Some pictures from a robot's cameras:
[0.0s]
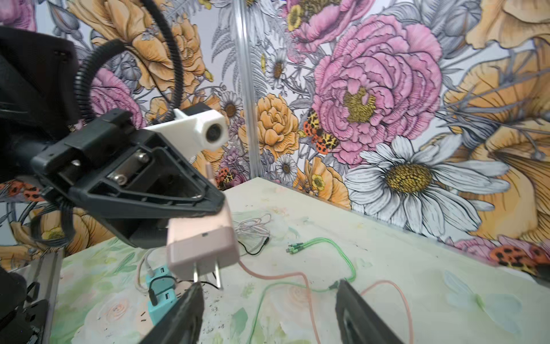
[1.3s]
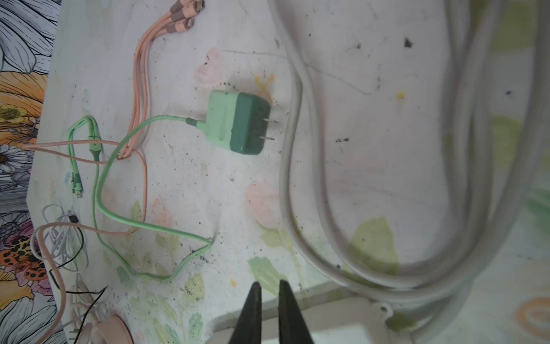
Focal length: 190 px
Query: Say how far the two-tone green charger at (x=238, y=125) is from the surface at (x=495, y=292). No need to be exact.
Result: Best guess: 0.17 m.
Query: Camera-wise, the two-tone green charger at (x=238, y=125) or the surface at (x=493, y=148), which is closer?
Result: The nearer one is the surface at (x=493, y=148).
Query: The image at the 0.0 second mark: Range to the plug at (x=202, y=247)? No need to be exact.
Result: Around 0.11 m.
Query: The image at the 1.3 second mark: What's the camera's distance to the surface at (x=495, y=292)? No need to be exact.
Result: About 0.10 m from the camera.
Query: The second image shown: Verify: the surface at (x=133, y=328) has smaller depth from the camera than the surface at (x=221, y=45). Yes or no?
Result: No.
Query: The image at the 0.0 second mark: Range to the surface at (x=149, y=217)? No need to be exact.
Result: That's 0.12 m.
